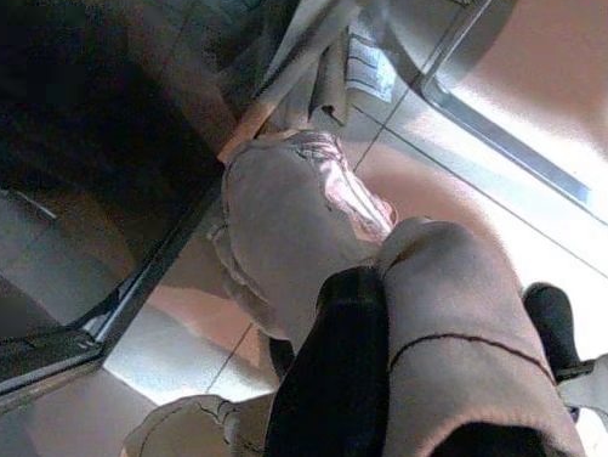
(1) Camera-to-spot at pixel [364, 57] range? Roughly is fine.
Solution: 694 millimeters.
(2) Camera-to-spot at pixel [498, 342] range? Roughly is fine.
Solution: 64 millimeters.
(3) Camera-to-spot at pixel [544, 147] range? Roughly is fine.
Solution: 681 millimeters.
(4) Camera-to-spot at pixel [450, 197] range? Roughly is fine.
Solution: 685 millimeters.
